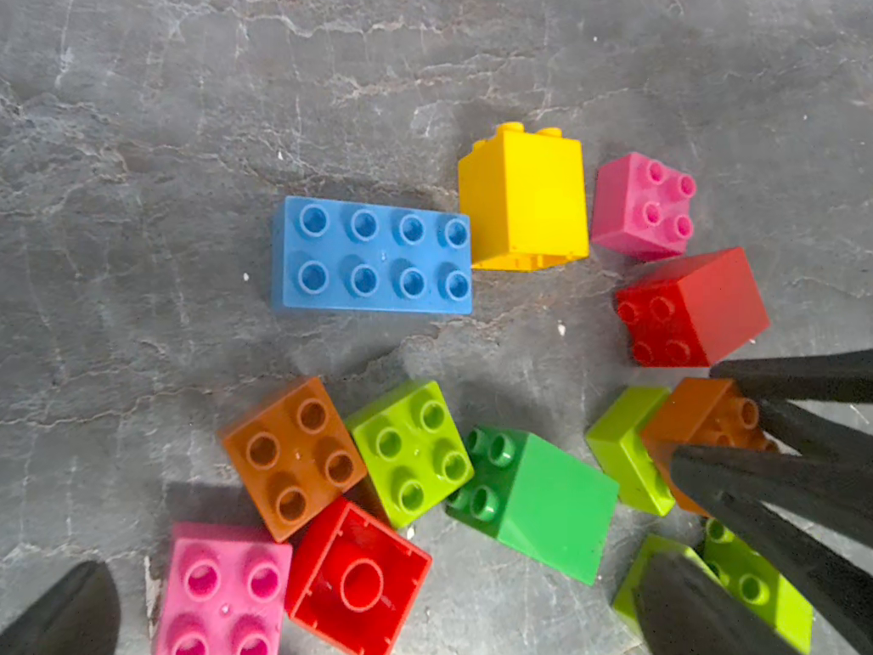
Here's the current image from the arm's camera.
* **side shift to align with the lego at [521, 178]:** Right: 0.049 m.
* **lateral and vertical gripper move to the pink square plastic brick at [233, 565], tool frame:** Left: 0.037 m, down: 0.046 m.
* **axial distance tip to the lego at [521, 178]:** 0.118 m.
